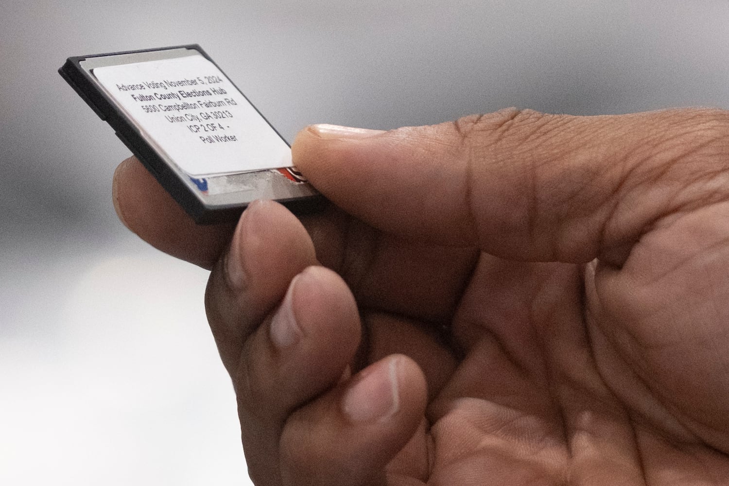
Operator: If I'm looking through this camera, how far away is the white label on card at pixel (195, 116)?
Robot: 21.1 cm
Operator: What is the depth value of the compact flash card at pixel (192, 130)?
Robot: 20.7 cm
